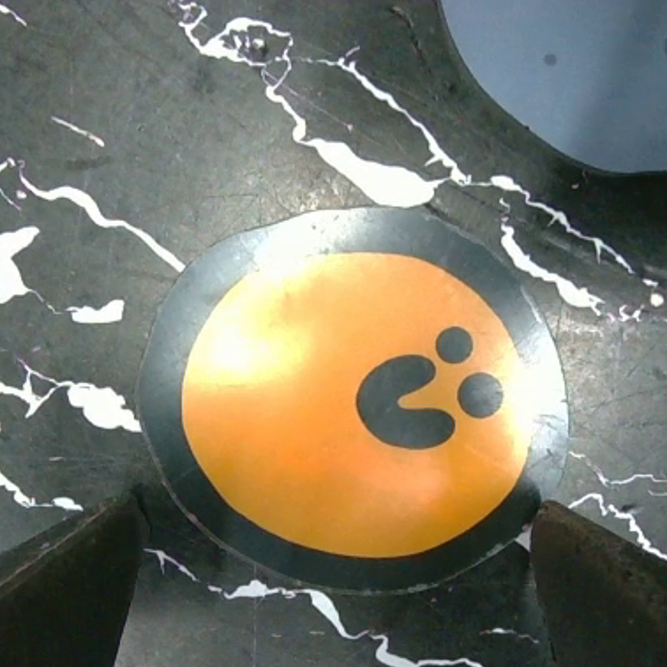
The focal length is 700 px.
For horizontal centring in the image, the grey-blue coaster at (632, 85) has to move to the left.
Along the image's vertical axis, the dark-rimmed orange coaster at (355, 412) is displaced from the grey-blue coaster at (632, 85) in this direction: down.
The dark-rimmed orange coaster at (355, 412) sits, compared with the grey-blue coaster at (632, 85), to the left in the photo.
